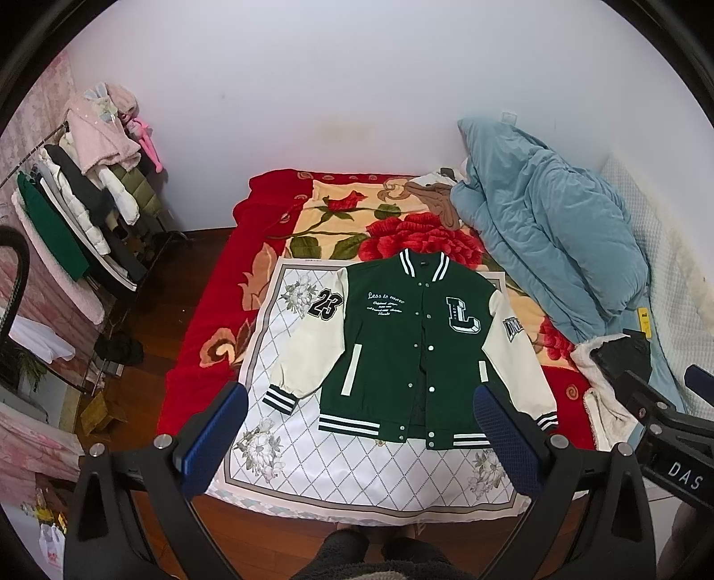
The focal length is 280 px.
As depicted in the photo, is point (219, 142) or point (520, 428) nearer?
point (520, 428)

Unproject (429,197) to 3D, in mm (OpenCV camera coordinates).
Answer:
(290, -408, 1019)

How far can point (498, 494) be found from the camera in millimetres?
440

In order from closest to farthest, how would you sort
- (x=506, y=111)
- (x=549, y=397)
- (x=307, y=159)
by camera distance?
(x=549, y=397), (x=506, y=111), (x=307, y=159)

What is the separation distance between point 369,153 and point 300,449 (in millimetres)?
1129

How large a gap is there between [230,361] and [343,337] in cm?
31.5

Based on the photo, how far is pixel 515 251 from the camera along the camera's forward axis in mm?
756

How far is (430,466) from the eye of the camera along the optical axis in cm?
49.3

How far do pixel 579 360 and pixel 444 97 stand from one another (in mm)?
1030

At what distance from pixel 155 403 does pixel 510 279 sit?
1.573 m

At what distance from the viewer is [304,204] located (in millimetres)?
1056

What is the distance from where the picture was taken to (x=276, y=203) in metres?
1.067

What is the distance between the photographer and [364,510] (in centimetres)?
46.1

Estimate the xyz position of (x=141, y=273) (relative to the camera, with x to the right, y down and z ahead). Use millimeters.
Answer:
(-1100, -133, 1093)

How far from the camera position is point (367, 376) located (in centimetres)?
62.4

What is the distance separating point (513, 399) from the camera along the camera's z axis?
1.842 ft

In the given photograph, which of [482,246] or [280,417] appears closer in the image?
[280,417]

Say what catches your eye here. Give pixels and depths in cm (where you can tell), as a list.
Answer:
- wooden floor [147,312]: 125.2 cm
- white diamond-print cloth [357,482]: 48.3 cm
- blue quilt [558,241]: 64.4 cm
- red rose-patterned blanket [201,357]: 67.9 cm
- clothes rack [80,214]
